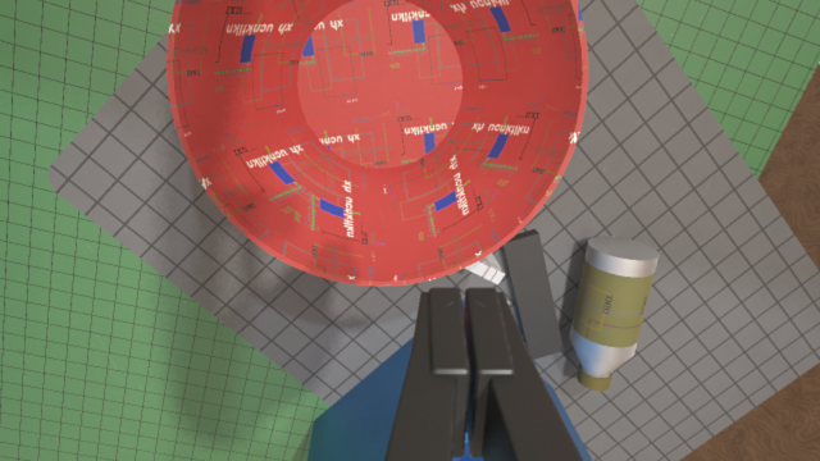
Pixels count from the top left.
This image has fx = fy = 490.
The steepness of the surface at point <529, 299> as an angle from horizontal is 0 degrees.
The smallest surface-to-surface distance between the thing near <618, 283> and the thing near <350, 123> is 12 centimeters.
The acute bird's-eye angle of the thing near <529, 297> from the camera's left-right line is 74 degrees.
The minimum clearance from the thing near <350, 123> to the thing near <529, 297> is 8 centimeters.
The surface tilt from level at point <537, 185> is 74 degrees.
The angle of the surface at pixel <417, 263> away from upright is 18 degrees.
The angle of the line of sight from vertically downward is 20 degrees.
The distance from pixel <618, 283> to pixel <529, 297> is 8 centimeters.
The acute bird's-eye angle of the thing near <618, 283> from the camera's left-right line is 86 degrees.
